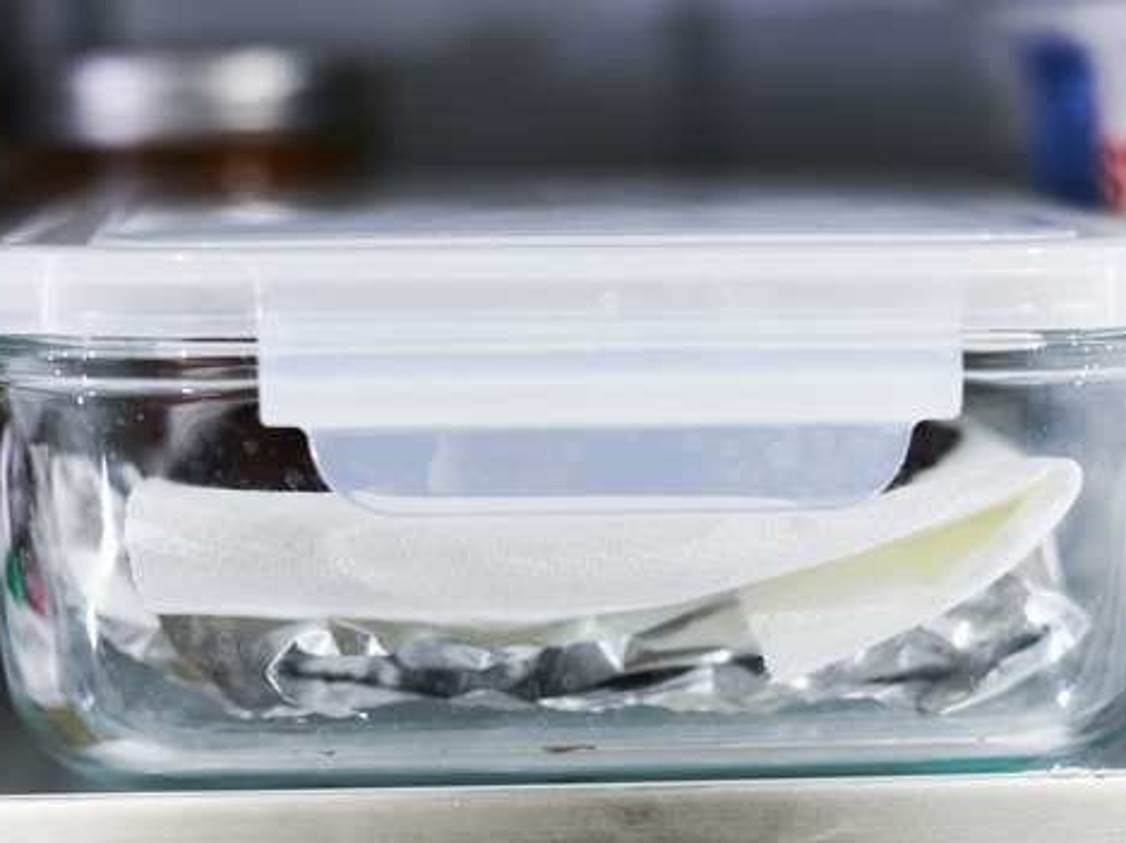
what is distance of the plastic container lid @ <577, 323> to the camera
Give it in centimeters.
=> About 39.1 cm from the camera.
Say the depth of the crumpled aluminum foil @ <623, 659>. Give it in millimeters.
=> About 407 mm from the camera.
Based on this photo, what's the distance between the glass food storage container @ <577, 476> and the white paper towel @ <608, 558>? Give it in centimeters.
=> Roughly 1.3 cm.
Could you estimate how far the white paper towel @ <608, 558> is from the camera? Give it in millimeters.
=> 399 mm or so.
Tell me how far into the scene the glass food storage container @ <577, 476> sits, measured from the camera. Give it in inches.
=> 15.6 in, roughly.
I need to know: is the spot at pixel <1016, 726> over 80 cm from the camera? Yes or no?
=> No
